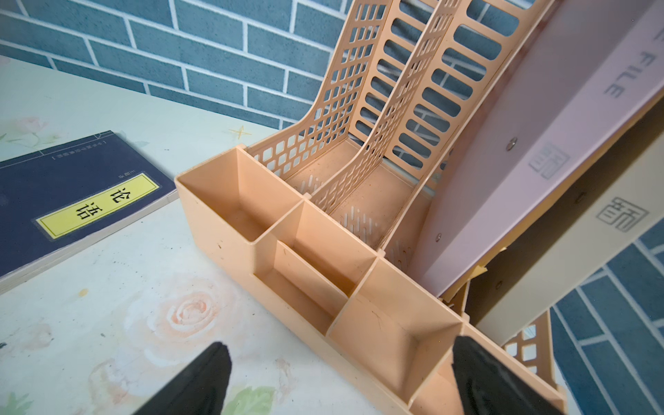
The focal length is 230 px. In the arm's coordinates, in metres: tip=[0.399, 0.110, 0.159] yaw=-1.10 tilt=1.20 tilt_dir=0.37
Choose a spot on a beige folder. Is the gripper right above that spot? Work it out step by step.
Beige folder: pixel (592, 244)
Spot straight below the gripper: (289, 394)
Gap right in the picture ≈ 0.133 m
Gap up in the picture ≈ 0.048 m
Picture right, in the arm's axes = (cos(yaw), sin(yaw)) = (cos(-1.10), sin(-1.10)) = (0.454, -0.891)
Picture up, in the arm's axes = (-sin(yaw), cos(yaw)) = (0.891, 0.454)
Move = gap right × picture right + gap up × picture up = 0.133 × (0.454, -0.891) + 0.048 × (0.891, 0.454) = (0.103, -0.097) m
Target = tip + move = (0.399, 0.110) + (0.103, -0.097) = (0.502, 0.013) m
Length of the move = √(0.103² + (-0.097)²) = 0.141 m
Lined up (within 0.02 m)? 0.141 ≥ 0.02, so no
